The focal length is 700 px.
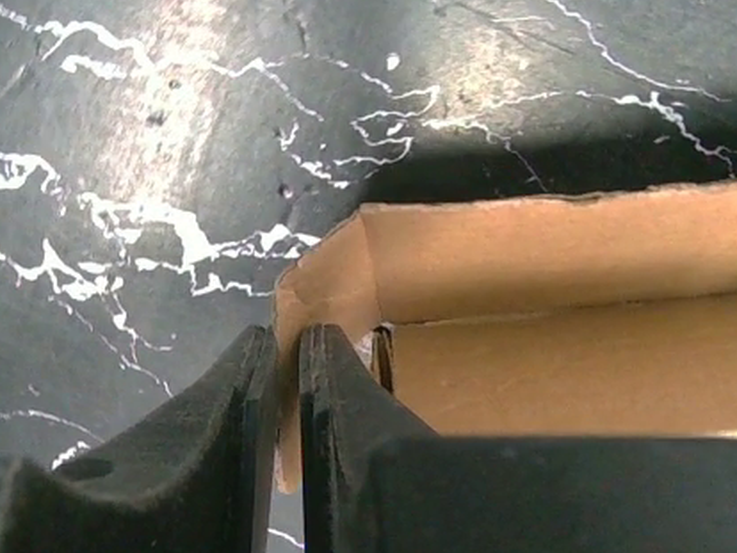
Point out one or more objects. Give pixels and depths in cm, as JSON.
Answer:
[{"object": "paper box", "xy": [558, 251], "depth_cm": 15.6}]

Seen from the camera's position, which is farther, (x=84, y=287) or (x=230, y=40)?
(x=84, y=287)

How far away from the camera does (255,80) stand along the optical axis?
0.16m

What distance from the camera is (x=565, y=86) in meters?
0.16

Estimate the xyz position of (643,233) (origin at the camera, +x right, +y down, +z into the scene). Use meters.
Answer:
(0.061, -0.010, 0.159)

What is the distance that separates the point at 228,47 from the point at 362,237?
0.06 metres

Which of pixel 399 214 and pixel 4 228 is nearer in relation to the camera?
pixel 399 214

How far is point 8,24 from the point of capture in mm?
158

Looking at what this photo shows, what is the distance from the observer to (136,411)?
193mm

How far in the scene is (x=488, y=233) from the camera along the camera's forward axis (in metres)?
0.15

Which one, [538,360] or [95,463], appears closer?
[95,463]

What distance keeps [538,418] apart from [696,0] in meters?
0.10

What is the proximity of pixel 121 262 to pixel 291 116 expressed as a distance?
59 mm

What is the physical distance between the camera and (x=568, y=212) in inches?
6.02

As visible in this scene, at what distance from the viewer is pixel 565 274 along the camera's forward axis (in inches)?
6.31

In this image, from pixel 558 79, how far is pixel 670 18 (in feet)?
0.09

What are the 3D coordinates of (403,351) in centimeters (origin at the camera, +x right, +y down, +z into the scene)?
(0.7, 1.6, 15.3)

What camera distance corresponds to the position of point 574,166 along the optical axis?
0.17 meters
